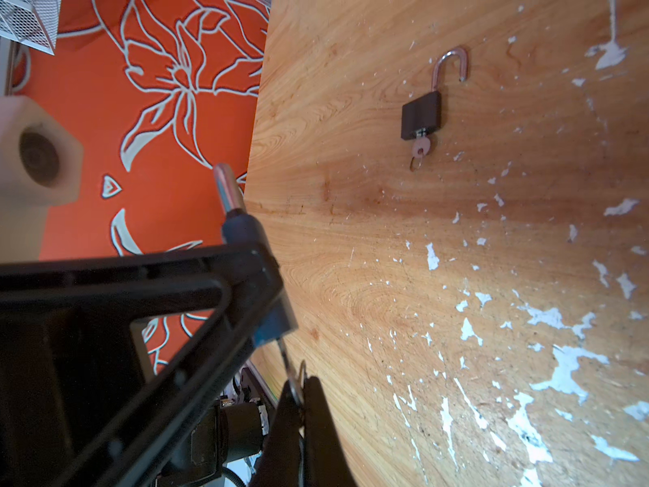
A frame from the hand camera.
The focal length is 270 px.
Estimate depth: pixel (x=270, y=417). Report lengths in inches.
15.5 in.

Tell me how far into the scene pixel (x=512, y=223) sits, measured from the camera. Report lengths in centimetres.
18.3 cm.

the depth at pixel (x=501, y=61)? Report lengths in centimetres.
19.7 cm.

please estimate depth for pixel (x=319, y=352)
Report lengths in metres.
0.326 m.

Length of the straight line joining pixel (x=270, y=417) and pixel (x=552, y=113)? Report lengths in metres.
0.434 m.

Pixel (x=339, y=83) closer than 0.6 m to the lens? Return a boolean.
True

